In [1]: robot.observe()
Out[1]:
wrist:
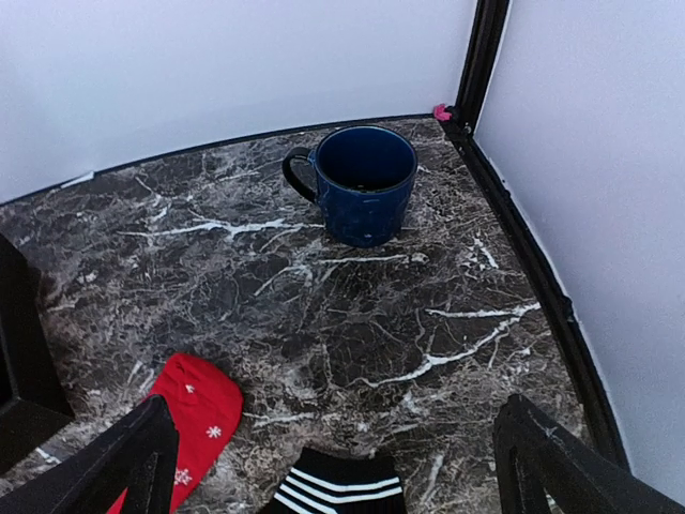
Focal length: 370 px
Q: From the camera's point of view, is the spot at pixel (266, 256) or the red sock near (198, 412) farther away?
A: the spot at pixel (266, 256)
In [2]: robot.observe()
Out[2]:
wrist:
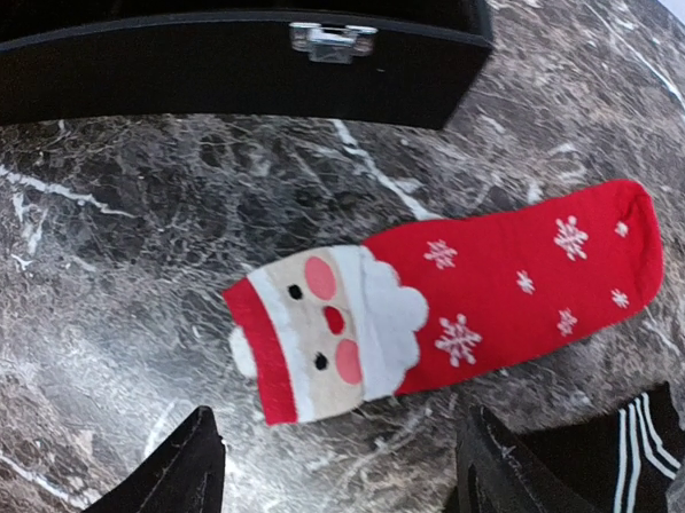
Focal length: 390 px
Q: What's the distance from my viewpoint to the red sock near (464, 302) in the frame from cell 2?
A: roughly 17.9 cm
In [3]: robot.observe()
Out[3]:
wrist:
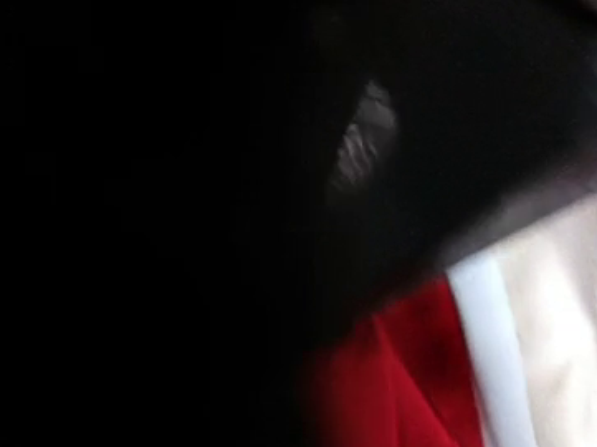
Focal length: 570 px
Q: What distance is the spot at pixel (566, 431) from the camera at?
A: roughly 10.5 cm
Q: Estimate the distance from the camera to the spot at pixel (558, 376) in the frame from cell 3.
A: roughly 10.7 cm
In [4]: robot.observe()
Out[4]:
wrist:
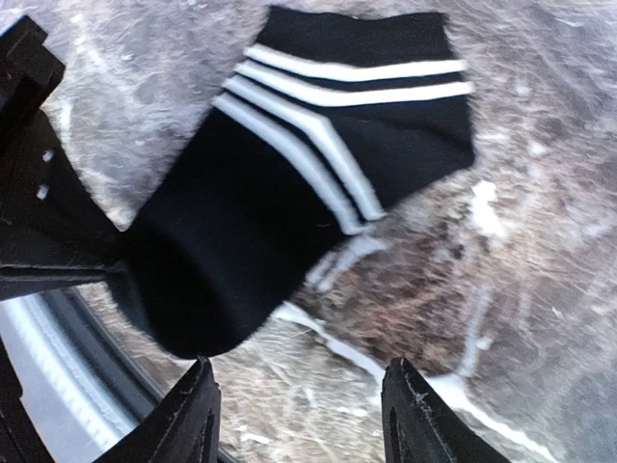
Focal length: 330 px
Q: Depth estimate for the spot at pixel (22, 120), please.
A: roughly 8.3 cm
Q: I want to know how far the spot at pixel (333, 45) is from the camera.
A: roughly 11.0 cm
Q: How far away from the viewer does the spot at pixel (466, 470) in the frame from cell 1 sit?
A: roughly 24.0 cm
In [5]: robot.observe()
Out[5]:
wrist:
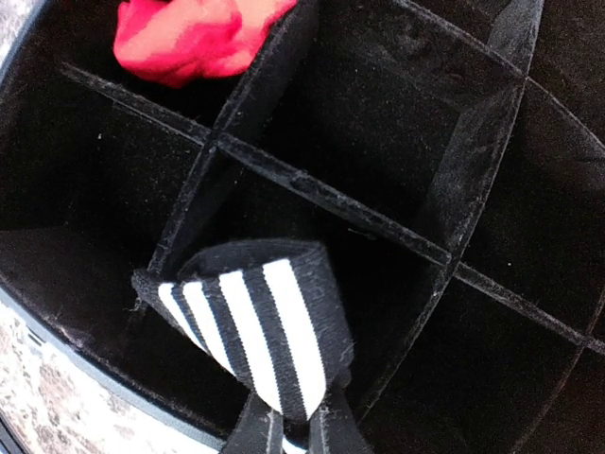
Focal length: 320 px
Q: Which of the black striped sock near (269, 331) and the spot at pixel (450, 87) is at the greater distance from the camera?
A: the spot at pixel (450, 87)
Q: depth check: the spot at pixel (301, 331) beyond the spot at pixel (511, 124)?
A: no
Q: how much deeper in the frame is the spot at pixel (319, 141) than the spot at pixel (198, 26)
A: roughly 3.9 cm
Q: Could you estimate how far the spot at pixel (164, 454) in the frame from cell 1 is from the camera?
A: roughly 8.5 cm
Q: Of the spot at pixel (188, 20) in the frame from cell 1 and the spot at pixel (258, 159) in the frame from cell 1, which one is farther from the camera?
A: the spot at pixel (258, 159) in the frame from cell 1
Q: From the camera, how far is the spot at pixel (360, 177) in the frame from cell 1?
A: roughly 37.8 cm
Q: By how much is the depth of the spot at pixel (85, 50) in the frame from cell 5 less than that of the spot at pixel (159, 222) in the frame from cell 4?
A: 3.9 cm
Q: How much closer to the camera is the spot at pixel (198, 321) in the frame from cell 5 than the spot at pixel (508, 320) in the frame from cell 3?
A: 5.1 cm
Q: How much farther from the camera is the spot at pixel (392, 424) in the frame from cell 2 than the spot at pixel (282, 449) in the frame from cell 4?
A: 4.1 cm
